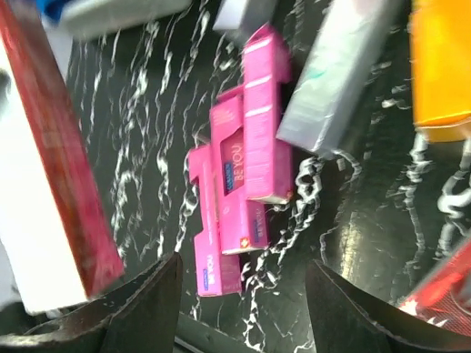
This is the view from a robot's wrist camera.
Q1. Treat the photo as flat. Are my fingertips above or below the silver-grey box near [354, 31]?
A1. below

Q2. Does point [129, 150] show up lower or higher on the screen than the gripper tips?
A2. higher

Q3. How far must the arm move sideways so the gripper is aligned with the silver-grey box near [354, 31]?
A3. 3.7in to the right

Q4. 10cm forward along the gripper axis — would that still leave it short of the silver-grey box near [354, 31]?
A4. yes

